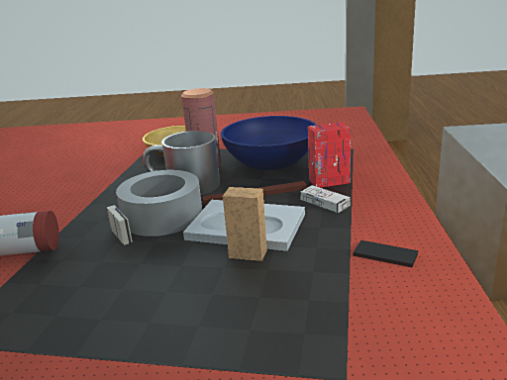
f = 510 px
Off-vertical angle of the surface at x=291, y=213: 90 deg
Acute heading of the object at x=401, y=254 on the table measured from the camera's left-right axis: 28 deg
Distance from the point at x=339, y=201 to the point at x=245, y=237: 17.0 cm
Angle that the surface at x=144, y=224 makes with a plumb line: 0 deg
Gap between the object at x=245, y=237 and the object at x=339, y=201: 13.2 cm
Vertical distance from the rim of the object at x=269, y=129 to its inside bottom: 5.0 cm
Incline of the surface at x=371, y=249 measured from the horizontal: 1 deg
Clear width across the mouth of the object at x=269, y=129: 15.8 cm
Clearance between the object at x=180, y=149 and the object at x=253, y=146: 3.0 cm
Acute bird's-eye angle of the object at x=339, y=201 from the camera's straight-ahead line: 43 deg
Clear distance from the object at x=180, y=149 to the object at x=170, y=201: 1.1 cm
